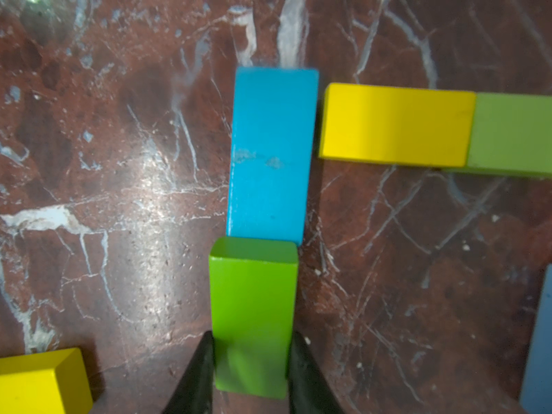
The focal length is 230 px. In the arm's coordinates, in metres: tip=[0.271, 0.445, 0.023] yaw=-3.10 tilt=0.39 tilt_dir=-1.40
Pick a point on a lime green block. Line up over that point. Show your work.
Lime green block: at (252, 265)
Going straight down, the gripper lands at: (252, 340)
Offset right in the image ≈ 0.000 m
Offset up in the image ≈ 0.034 m
Image right, in the arm's axes = (cos(yaw), sin(yaw)) = (cos(-3.10), sin(-3.10)) = (-0.999, -0.042)
Image up, in the arm's axes = (-sin(yaw), cos(yaw)) = (0.042, -0.999)
Move = offset right × image right + offset up × image up = 0.000 × (-0.999, -0.042) + 0.034 × (0.042, -0.999) = (0.001, -0.034) m
New position = tip + move = (0.271, 0.445) + (0.001, -0.034) = (0.272, 0.411) m
Distance to move = √(0.001² + (-0.034)²) = 0.034 m
Lined up before moving (within 0.02 m)? 0.034 ≥ 0.02, so no
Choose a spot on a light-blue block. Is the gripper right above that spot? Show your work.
Light-blue block: at (275, 104)
Going straight down, the gripper lands at: (252, 340)
Offset right in the image ≈ 0.008 m
Offset up in the image ≈ 0.086 m
Image right, in the arm's axes = (cos(yaw), sin(yaw)) = (cos(-3.10), sin(-3.10)) = (-0.999, -0.042)
Image up, in the arm's axes = (-sin(yaw), cos(yaw)) = (0.042, -0.999)
Move = offset right × image right + offset up × image up = 0.008 × (-0.999, -0.042) + 0.086 × (0.042, -0.999) = (-0.004, -0.086) m
New position = tip + move = (0.271, 0.445) + (-0.004, -0.086) = (0.267, 0.359) m
Distance to move = √((-0.004)² + (-0.086)²) = 0.086 m
Lined up (within 0.02 m)? 0.086 ≥ 0.02, so no
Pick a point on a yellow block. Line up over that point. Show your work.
Yellow block: at (383, 124)
Going straight down, the gripper lands at: (252, 340)
Offset right in the image ≈ 0.046 m
Offset up in the image ≈ 0.079 m
Image right, in the arm's axes = (cos(yaw), sin(yaw)) = (cos(-3.10), sin(-3.10)) = (-0.999, -0.042)
Image up, in the arm's axes = (-sin(yaw), cos(yaw)) = (0.042, -0.999)
Move = offset right × image right + offset up × image up = 0.046 × (-0.999, -0.042) + 0.079 × (0.042, -0.999) = (-0.043, -0.081) m
New position = tip + move = (0.271, 0.445) + (-0.043, -0.081) = (0.228, 0.364) m
Distance to move = √((-0.043)² + (-0.081)²) = 0.092 m
Lined up before moving (within 0.02 m)? 0.092 ≥ 0.02, so no
